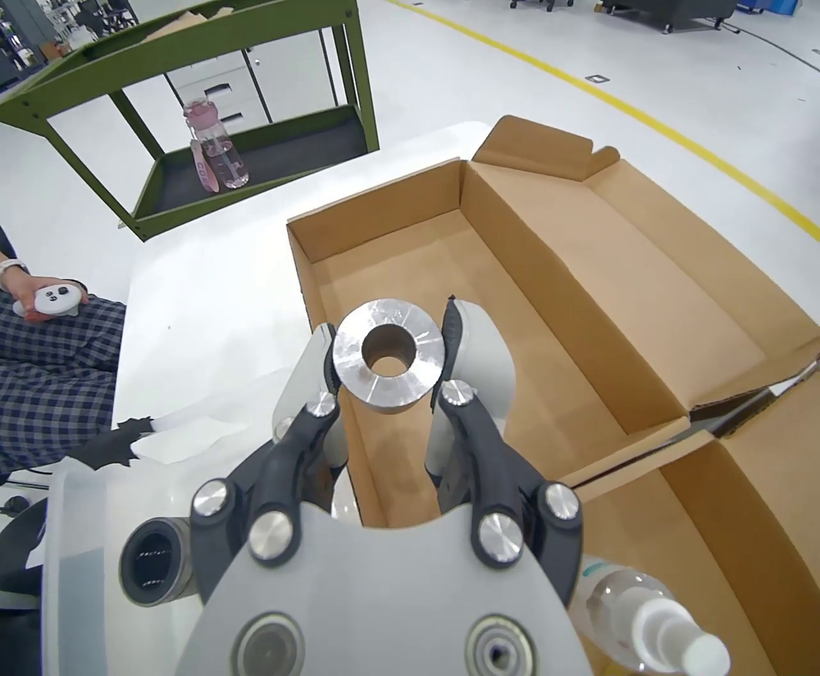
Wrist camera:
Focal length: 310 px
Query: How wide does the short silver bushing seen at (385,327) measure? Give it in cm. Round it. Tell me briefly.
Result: My estimate is 4 cm.
